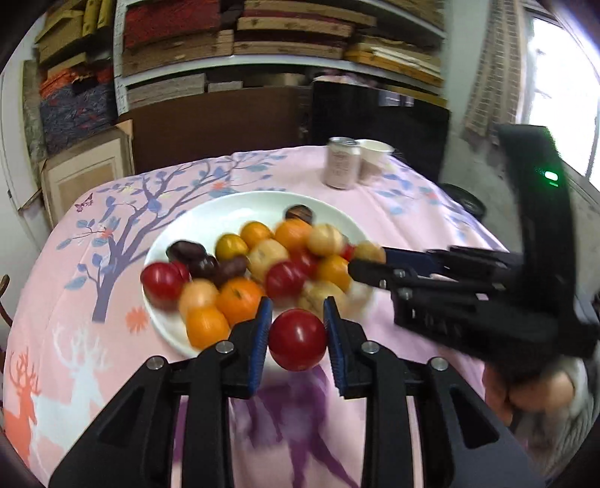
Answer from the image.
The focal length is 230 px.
Suppose the white plate at pixel (203, 224) gets nudged to the right in the picture; would it end up more centred? Yes
To get the white plate at pixel (203, 224) out of the picture by the longest sideways route, do I slide it left or right? Right
